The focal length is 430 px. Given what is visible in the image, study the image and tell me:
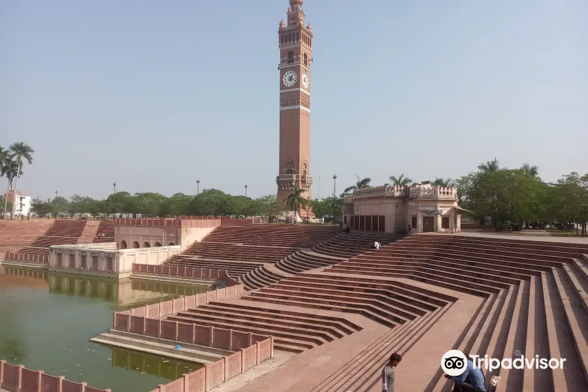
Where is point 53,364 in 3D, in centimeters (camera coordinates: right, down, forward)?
(-930, 654, 1650)

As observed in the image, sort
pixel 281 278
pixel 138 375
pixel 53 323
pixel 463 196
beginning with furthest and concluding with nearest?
pixel 463 196 → pixel 281 278 → pixel 53 323 → pixel 138 375

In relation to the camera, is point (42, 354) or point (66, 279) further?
point (66, 279)

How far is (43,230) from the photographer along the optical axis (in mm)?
57938

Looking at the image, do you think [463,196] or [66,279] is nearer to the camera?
[66,279]

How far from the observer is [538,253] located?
66.3ft

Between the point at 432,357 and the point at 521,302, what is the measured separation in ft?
16.7

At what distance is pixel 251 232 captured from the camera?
147 feet

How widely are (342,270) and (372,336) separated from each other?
27.5ft

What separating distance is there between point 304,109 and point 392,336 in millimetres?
63161

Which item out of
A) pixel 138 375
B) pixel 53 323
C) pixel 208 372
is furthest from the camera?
pixel 53 323

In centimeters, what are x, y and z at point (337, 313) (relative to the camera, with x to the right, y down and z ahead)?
(192, 521, 1883)

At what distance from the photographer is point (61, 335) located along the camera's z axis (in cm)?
2019

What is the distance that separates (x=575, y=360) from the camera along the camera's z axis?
29.2ft

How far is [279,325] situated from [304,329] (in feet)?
3.97

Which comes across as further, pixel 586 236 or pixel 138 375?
pixel 586 236

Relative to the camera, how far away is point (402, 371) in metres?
10.8

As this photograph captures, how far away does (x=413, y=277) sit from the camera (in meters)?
22.1

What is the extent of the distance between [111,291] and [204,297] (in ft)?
46.8

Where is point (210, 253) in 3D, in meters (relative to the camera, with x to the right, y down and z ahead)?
(-8.13, 5.60, 41.25)

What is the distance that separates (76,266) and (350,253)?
27018 mm

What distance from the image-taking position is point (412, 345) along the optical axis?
42.2 ft

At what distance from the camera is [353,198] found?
39219mm
